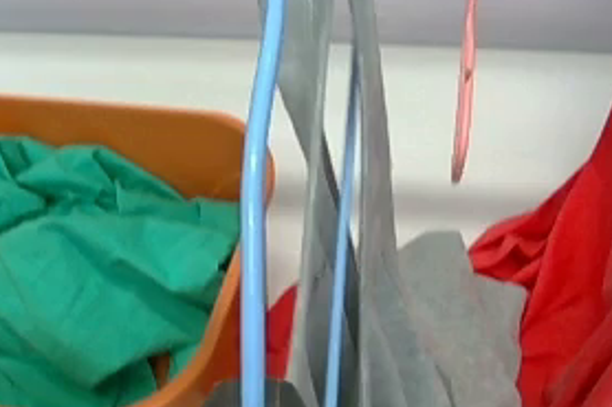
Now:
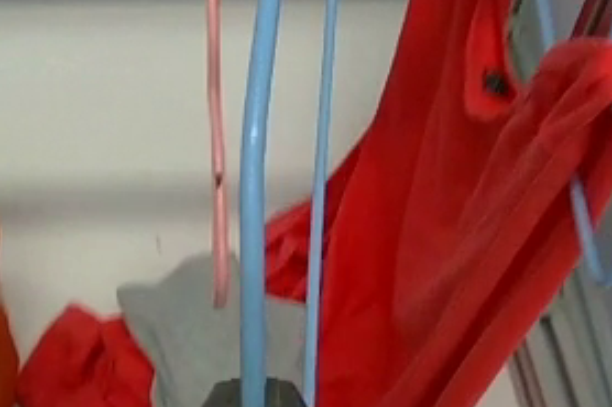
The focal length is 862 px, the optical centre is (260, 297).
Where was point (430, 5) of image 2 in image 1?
out of view
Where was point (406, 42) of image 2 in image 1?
out of view
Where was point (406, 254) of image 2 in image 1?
out of view
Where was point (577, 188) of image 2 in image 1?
out of view
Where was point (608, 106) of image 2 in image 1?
out of view
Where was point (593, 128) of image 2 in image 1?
out of view
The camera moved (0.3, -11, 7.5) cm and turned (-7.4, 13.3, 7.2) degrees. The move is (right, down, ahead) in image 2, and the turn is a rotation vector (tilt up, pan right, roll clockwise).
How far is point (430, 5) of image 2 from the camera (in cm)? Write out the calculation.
In image 1: out of view, so can't triangulate
Estimated depth ≈ 53.4 cm
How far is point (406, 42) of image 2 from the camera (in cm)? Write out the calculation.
In image 1: out of view, so can't triangulate
Estimated depth ≈ 56.6 cm
